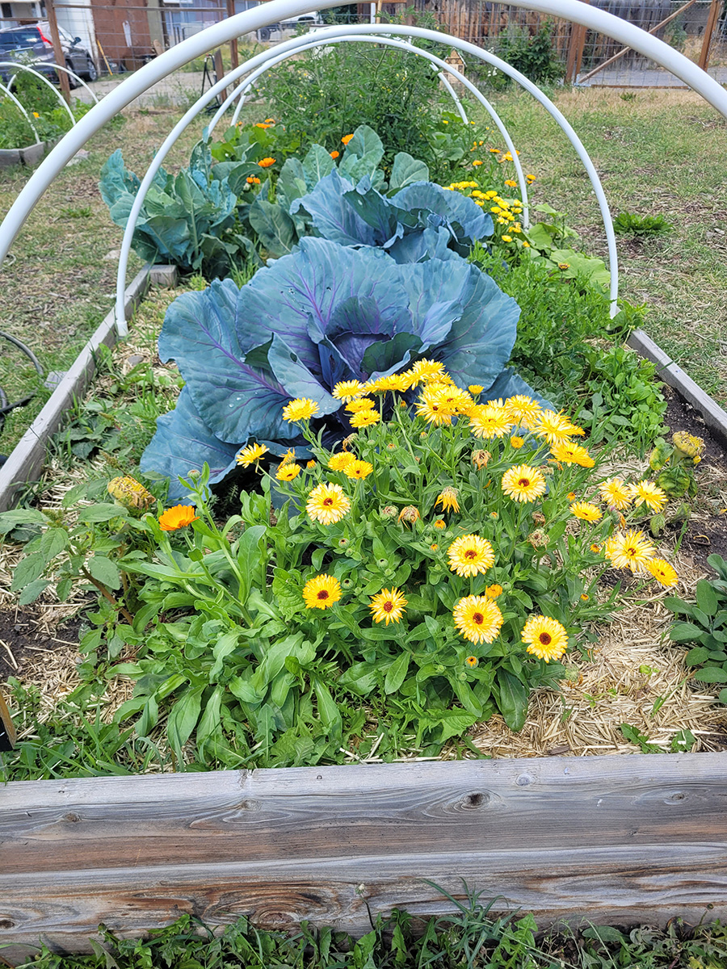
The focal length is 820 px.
I'd like to know how much farther the spot at pixel [673, 408] is than the spot at pixel [533, 824] from where the camera is. Use a full sentence.
The depth gap between the spot at pixel [533, 824] and the farther spot at pixel [673, 408] is 2.3 ft.
Tell me how far into the scene the green foliage at [640, 224] sits, measured from the camera. Use a full sentence.
The green foliage at [640, 224] is at a depth of 9.7 ft.
How far is it from the spot at pixel [673, 408] over to the green foliage at [640, 224]? Use a full sentence.
The spot at pixel [673, 408] and the green foliage at [640, 224] sit about 4.4 ft from each other.
How far away from the viewer does the spot at pixel [374, 296] sit? Use a full sentence.
The distance between the lens and the spot at pixel [374, 296] is 5.1 ft.
The spot at pixel [430, 292] — depth? Use a full sentence.
Relative to the camera, the spot at pixel [430, 292] sits at a depth of 5.3 ft.
If you measured straight from the spot at pixel [533, 824] to the spot at pixel [374, 296] with a ruler, what would you get? Use a full sentence.
Measured point to point, the spot at pixel [533, 824] and the spot at pixel [374, 296] are 3.2 ft apart.
